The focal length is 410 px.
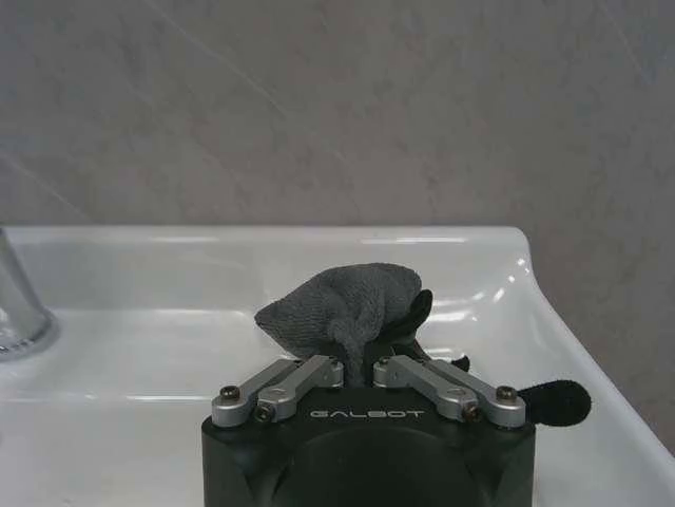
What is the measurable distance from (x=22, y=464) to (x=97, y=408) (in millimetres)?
49

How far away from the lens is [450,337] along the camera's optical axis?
1.022ft

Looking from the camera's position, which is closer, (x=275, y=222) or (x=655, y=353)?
(x=275, y=222)

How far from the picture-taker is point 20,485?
249mm

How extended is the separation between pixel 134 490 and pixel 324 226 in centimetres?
22.8

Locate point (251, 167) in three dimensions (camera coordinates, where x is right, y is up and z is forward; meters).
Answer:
(-0.065, 0.071, 0.326)

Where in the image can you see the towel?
(343, 304)

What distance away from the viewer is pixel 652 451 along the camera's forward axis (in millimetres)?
195

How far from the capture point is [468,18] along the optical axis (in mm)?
277

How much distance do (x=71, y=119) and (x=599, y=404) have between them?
398 mm

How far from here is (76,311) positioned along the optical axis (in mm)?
342

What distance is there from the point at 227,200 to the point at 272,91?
94 millimetres

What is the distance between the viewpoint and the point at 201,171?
0.326 metres

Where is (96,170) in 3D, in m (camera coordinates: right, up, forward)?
(-0.188, 0.069, 0.324)

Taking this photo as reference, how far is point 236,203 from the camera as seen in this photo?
0.340 metres

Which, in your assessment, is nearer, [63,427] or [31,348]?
[63,427]

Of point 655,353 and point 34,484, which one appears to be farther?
point 655,353

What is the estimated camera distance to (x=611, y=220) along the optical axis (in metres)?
0.353
